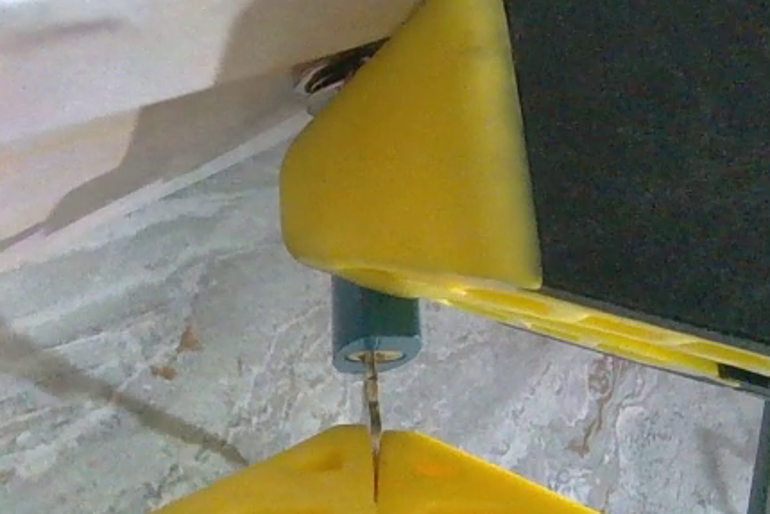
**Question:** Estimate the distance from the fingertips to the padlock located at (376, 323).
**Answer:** 0.8 inches

